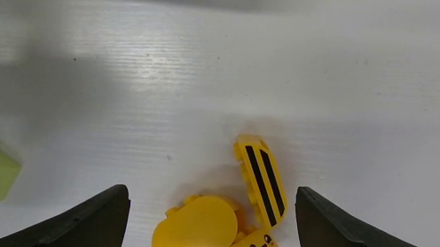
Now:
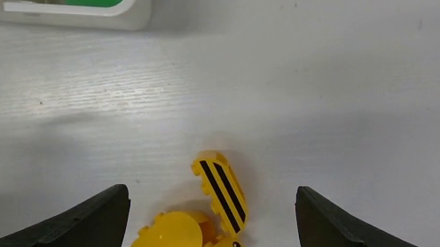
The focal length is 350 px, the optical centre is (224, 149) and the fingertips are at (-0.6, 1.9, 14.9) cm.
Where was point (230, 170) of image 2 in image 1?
[273, 159]
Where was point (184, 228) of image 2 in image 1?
[216, 214]
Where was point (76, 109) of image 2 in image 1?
[112, 71]
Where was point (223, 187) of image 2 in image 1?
[266, 176]
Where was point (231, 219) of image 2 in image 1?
[269, 210]
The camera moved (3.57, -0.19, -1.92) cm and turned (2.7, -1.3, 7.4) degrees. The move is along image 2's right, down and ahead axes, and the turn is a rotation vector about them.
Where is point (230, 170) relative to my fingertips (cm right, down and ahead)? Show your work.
In image 1: (273, 159)
Lens distortion: small
With the camera's turn undone = (273, 159) rotated by (-2.7, 1.3, -7.4) degrees = (283, 169)
Shift in x = 283 - 230 = 53 px
Pixels from centre = 283 - 224 = 59 px
Depth = (focal length * move right - pixels from centre * move ahead) / shift = (350 * 3.57 - 59 * (-1.92)) / 53 = (1249.5 - (-113.28)) / 53 = 1362.78 / 53 = 25.7 cm
Right of the camera = (x - centre x) * depth / focal length = (230 - 224) * 25.7 / 350 = 0.4 cm
Down from the camera = (y - centre y) * depth / focal length = (170 - 149) * 25.7 / 350 = 1.5 cm
From the fingertips = (right, down, depth) - fingertips = (0.4, 1.5, 25.7) - (-0.6, 1.9, 14.9) = (1.0, -0.4, 10.8) cm
Between the fingers? no
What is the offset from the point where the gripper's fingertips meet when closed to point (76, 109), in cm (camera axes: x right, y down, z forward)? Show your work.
In image 1: (112, 71)
Lens distortion: small
With the camera's turn undone = (112, 71) rotated by (-2.7, 1.3, -7.4) degrees = (114, 103)
Shift in x = 114 - 76 = 38 px
Pixels from centre = 114 - 224 = -110 px
Depth = (focal length * move right - pixels from centre * move ahead) / shift = (350 * 3.57 - (-110) * (-1.92)) / 38 = (1249.5 - 211.2) / 38 = 1038.3 / 38 = 27.3 cm
Right of the camera = (x - centre x) * depth / focal length = (76 - 224) * 27.3 / 350 = -11.5 cm
Down from the camera = (y - centre y) * depth / focal length = (109 - 149) * 27.3 / 350 = -3.1 cm
From the fingertips = (right, down, depth) - fingertips = (-11.5, -3.1, 27.3) - (-0.6, 1.9, 14.9) = (-10.9, -5.0, 12.4) cm
Between the fingers? no
